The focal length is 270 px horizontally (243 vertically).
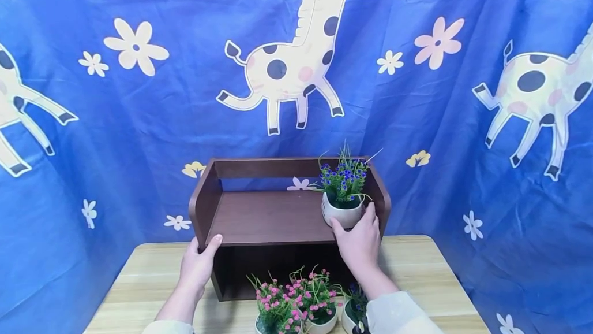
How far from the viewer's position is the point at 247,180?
29.20 inches

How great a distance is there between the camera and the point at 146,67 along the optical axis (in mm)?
537

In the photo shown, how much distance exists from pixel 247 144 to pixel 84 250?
46.3 centimetres

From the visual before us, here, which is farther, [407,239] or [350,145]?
[407,239]

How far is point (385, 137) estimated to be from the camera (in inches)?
27.72

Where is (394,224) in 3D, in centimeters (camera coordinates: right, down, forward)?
(33.6, 21.9, 91.9)

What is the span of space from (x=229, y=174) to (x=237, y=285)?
35.2 cm

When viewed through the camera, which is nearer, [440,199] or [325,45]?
[325,45]

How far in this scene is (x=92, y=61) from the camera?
0.535m

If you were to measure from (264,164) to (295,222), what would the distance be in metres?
0.183

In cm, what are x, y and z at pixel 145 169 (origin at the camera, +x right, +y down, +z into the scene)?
(-38.5, 0.6, 70.5)

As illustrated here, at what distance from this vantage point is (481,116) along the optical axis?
2.144 ft

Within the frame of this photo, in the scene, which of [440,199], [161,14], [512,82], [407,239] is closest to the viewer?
[161,14]

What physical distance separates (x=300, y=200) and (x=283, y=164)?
0.113 m

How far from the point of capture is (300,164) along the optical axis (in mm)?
723

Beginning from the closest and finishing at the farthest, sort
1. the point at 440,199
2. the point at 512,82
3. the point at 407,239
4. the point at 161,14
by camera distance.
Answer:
the point at 161,14 < the point at 512,82 < the point at 440,199 < the point at 407,239

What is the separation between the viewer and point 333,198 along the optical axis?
0.613m

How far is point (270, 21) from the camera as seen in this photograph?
50.2cm

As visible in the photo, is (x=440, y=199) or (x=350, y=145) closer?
(x=350, y=145)

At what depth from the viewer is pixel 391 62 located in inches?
22.49

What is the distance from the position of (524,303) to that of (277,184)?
0.635m

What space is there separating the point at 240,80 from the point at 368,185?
0.386 metres

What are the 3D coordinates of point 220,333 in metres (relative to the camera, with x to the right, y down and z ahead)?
(-0.183, 0.443, 0.650)
